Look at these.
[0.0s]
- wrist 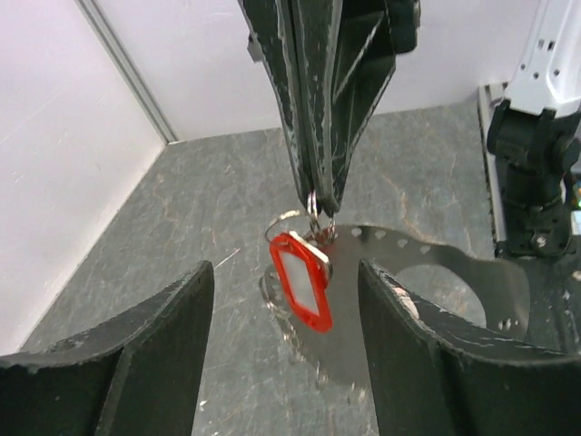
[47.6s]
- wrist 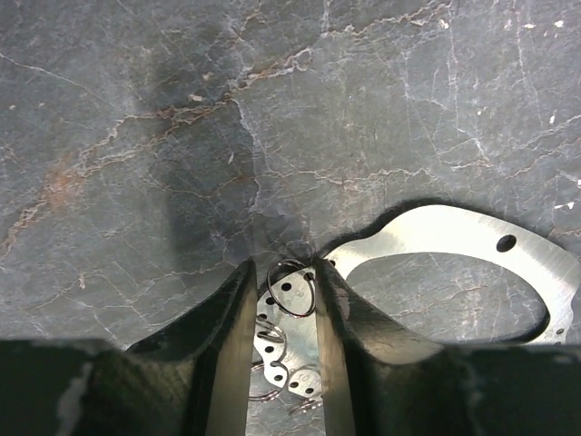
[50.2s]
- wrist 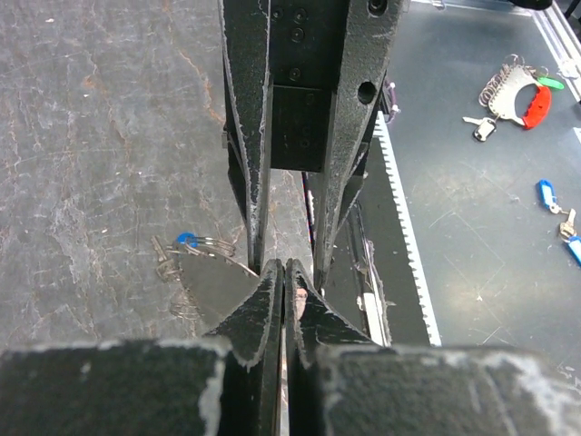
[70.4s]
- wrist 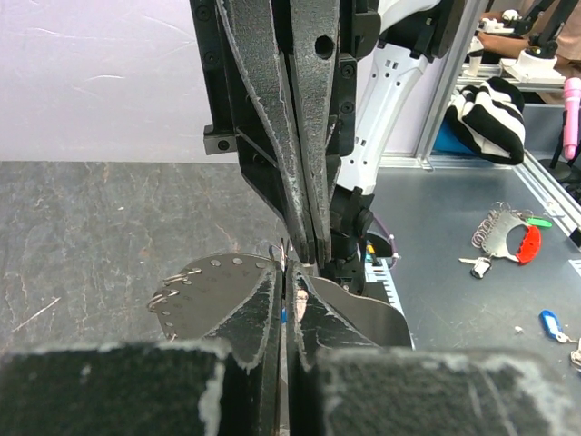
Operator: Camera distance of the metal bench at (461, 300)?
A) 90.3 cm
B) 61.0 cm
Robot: B
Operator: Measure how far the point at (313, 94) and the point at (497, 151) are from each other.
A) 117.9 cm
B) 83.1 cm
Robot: B
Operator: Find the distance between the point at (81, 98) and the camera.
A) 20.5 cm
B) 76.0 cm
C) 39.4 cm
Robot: B
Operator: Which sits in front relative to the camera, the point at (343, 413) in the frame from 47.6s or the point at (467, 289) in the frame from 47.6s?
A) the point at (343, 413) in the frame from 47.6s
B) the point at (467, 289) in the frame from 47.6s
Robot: A
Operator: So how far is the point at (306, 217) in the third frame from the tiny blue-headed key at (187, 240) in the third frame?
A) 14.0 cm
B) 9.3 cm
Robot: A
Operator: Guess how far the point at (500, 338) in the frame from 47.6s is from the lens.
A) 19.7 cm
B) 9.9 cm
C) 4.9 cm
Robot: A
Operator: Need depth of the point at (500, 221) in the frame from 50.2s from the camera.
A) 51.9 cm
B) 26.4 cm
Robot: A
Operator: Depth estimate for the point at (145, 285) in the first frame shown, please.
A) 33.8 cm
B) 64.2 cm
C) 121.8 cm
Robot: B
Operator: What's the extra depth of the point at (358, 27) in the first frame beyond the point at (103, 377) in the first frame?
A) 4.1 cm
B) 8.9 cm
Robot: B
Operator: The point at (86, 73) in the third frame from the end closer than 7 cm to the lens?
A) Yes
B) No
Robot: B
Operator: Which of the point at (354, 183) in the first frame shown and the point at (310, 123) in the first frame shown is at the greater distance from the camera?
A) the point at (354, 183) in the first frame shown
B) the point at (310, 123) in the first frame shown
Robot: A
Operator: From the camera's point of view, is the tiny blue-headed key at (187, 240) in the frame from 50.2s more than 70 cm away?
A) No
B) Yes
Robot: A
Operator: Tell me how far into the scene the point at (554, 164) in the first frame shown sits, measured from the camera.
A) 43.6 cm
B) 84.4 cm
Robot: A
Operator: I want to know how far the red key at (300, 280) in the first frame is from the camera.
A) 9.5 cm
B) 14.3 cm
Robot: B
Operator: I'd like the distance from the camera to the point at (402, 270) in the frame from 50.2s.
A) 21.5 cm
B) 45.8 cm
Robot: B
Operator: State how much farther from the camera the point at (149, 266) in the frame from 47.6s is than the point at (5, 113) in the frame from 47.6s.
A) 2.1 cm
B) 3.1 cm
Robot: B
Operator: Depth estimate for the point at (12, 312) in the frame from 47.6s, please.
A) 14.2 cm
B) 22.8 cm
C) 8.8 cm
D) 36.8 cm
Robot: A
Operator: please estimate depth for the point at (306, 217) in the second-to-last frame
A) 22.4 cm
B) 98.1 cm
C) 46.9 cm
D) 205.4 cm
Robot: C
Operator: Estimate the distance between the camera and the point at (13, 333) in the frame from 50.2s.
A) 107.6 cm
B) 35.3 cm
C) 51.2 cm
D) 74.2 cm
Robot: B
